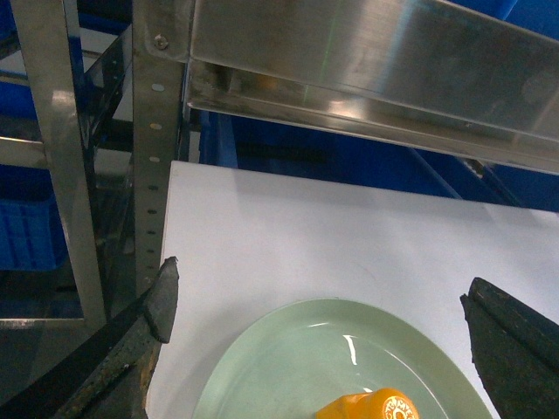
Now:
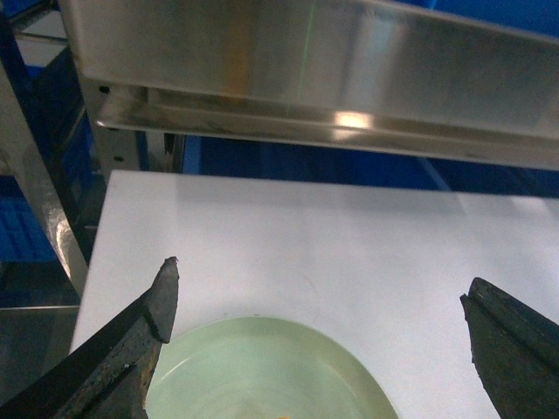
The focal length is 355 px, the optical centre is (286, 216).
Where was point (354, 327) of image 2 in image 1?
[416, 318]
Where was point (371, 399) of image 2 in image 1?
[449, 382]
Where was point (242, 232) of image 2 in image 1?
[301, 226]
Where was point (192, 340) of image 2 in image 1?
[278, 319]
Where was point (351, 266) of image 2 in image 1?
[404, 262]
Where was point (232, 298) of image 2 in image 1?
[302, 286]
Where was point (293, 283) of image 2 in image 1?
[354, 274]
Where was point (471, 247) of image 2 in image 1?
[505, 251]
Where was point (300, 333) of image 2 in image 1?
[376, 317]
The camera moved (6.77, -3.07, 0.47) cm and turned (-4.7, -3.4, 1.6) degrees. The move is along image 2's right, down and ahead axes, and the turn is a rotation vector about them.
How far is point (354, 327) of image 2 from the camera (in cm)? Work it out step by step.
Match in image 1: (416, 318)
Lens distortion: small
Without the rotation = (416, 318) rotated by (4.7, 3.4, -1.6) degrees = (440, 285)
Shift in x = 440 - 354 = 86 px
Pixels from centre = 440 - 286 = 154 px
Depth = (focal length × move right - pixels from centre × move ahead) / shift = (355 × 6.77 - 154 × 0.47) / 86 = (2403.35 - 72.38) / 86 = 2330.97 / 86 = 27.1 cm
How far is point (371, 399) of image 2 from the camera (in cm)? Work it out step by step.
Match in image 1: (449, 382)
Lens distortion: small
Without the rotation = (449, 382) rotated by (4.7, 3.4, -1.6) degrees = (473, 347)
Shift in x = 473 - 371 = 102 px
Pixels from centre = 473 - 286 = 187 px
Depth = (focal length × move right - pixels from centre × move ahead) / shift = (355 × 6.77 - 187 × 0.47) / 102 = (2403.35 - 87.89) / 102 = 2315.46 / 102 = 22.7 cm
